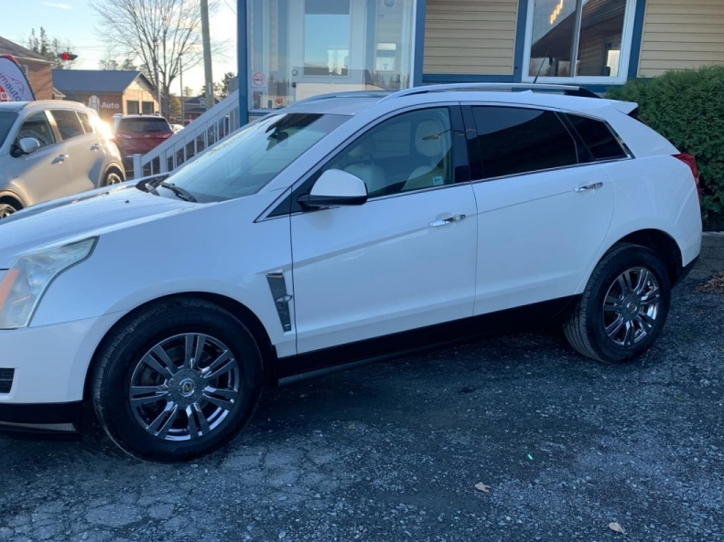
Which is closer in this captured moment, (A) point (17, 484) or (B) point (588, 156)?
(A) point (17, 484)

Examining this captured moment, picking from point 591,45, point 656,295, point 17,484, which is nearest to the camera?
point 17,484

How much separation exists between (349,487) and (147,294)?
1.31 metres

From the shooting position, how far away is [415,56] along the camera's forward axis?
365 inches

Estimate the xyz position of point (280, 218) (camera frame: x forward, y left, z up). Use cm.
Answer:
(360, 42, 26)

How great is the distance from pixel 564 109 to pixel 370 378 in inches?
84.6

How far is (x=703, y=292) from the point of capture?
6.90 m

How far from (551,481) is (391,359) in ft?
3.64

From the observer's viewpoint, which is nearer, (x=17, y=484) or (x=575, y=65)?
(x=17, y=484)

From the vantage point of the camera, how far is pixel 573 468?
3.54 meters

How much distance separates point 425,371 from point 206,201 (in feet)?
6.44

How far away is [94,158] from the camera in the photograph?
9.51 m

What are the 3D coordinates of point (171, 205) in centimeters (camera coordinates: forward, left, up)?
(376, 102, 35)

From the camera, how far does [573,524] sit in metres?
3.07

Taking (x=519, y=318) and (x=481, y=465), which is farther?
(x=519, y=318)

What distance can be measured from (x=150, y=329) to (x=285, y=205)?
0.93 m

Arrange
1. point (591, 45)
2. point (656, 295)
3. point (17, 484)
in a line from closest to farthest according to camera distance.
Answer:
point (17, 484), point (656, 295), point (591, 45)

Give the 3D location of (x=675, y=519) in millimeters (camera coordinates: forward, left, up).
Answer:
(3110, -1368, -1090)

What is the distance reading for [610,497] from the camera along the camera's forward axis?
129 inches

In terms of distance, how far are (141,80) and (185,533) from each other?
243ft

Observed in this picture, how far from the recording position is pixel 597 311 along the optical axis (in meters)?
4.69

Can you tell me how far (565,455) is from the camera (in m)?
3.67

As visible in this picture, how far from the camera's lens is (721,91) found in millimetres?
7751
